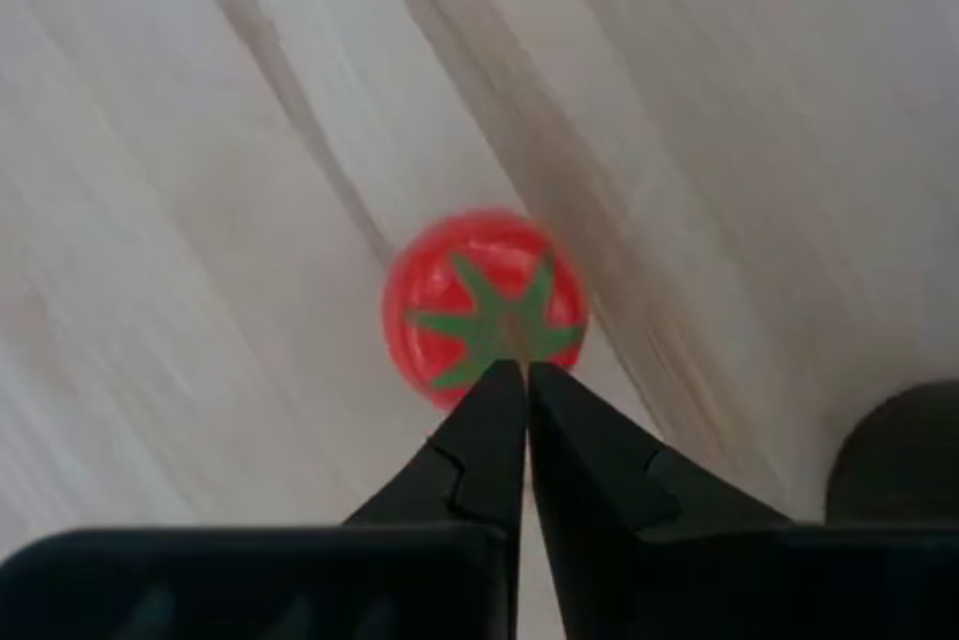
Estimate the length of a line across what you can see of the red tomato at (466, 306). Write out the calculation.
Real span ≈ 4.9 cm
Endpoints: (387, 334), (572, 270)
Span in pixels = √((572 - 387)² + (334 - 270)²) = 196 px
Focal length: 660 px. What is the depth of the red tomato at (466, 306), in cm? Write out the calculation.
Distance from the camera = focal length × real span / span in pixels = 660 × 4.9 / 196 = 16.5 cm
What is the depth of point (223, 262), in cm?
20.0
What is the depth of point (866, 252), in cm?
20.7
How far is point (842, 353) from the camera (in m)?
0.210
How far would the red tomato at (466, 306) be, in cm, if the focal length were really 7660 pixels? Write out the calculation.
Distance from the camera = focal length × real span / span in pixels = 7660 × 4.9 / 196 = 191.5 cm
